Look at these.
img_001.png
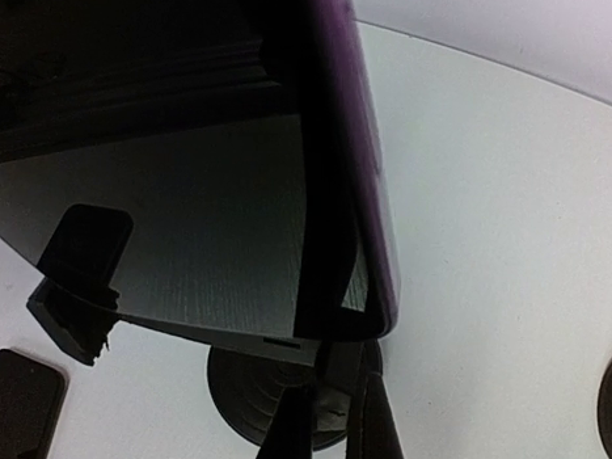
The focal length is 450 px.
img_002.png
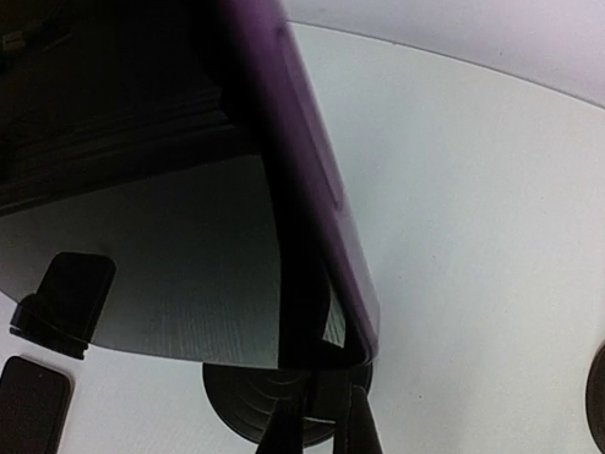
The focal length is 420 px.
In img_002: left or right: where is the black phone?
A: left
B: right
A
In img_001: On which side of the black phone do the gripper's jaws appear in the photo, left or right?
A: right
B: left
A
